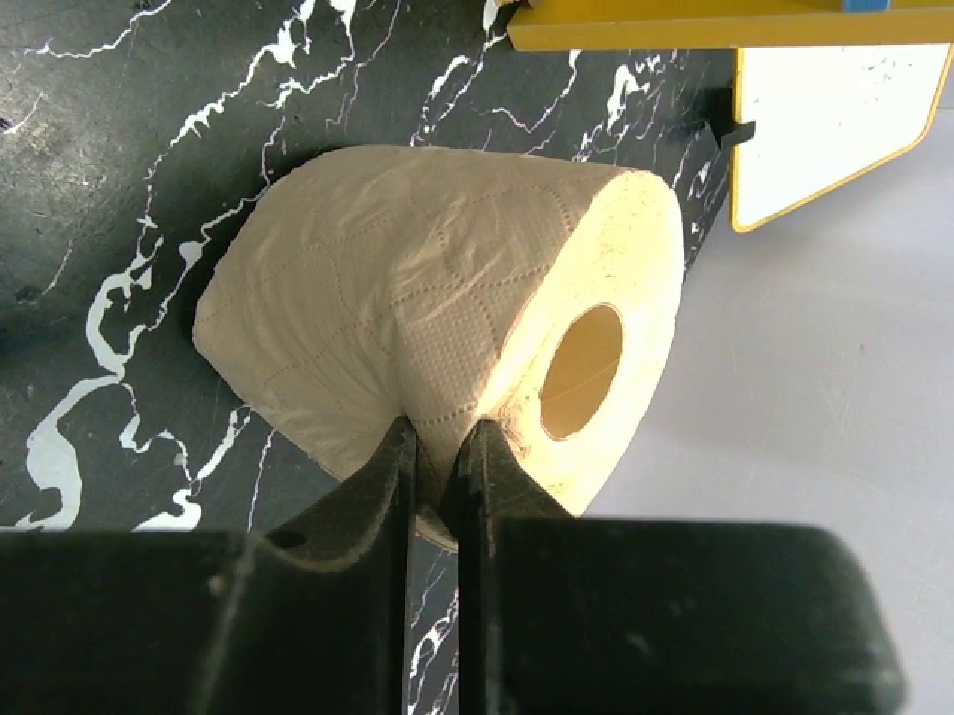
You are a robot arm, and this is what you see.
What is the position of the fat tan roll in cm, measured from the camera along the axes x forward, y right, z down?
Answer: 13.1, -0.6, -1.6
